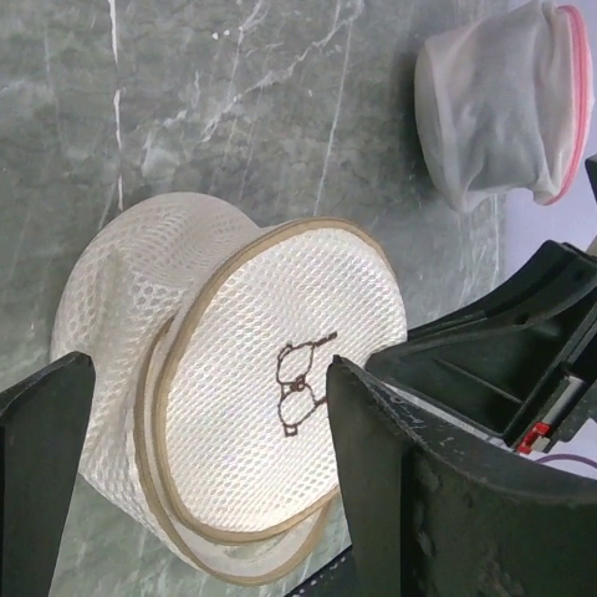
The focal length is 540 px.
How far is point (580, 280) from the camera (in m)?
0.25
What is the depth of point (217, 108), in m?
0.31
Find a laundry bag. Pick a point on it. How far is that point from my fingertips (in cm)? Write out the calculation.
Where the fingertips would meet: at (207, 365), depth ~ 14.9 cm
Laundry bag: at (214, 305), depth ~ 21.7 cm
Forward = object depth - fingertip depth = 21.7 - 14.9 = 6.8 cm
Right of the fingertips ~ 0.0 cm
Down from the fingertips ~ -1.6 cm
Total distance = sqrt(forward**2 + right**2 + down**2) = sqrt(6.8**2 + 0.0**2 + (-1.6)**2) = 7.0 cm
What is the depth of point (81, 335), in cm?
23.0
